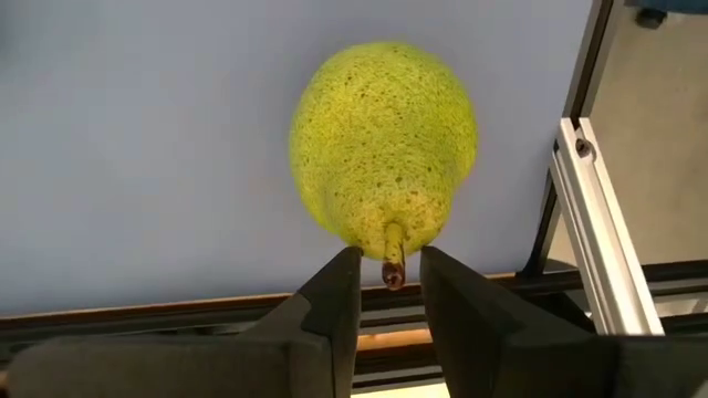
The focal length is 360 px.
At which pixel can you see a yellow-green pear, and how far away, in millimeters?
[384, 152], 118 millimeters

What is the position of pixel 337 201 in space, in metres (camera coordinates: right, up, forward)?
(-0.006, 0.000, 0.121)

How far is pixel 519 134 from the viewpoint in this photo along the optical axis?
20.6 cm

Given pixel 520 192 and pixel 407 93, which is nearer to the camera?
pixel 407 93

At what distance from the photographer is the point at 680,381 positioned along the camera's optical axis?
0.118 ft

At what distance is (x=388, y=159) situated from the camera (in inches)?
4.58

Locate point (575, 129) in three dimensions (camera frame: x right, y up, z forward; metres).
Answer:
(0.125, 0.042, 0.203)

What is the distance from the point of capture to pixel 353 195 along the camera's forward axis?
0.117 meters

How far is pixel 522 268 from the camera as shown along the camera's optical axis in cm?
25.3

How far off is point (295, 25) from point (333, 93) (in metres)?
0.057

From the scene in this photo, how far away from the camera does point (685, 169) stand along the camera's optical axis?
46.49 inches

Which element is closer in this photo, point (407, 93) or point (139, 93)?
point (407, 93)

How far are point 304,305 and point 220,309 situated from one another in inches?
6.81

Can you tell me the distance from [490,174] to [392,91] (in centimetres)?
11.5

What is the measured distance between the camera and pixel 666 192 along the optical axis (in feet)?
3.957

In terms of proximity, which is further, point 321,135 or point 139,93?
point 139,93

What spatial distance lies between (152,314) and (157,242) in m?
0.047

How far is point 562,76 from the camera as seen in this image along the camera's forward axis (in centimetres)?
19.5
